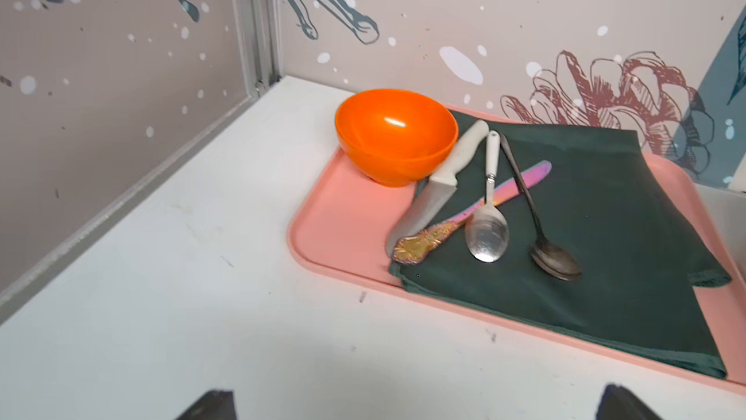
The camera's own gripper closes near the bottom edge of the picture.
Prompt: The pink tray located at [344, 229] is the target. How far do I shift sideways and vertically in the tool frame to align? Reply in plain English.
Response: Move the gripper 2.4 inches left and 3.6 inches down.

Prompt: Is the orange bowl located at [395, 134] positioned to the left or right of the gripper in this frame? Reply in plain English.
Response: left

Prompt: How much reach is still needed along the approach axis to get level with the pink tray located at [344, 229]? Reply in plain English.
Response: It's 8.4 inches.

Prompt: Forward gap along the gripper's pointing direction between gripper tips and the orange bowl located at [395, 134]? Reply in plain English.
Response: The orange bowl located at [395, 134]: 11.8 inches.

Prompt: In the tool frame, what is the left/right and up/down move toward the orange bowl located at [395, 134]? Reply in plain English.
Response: Go 0.9 inches left and 1.7 inches down.

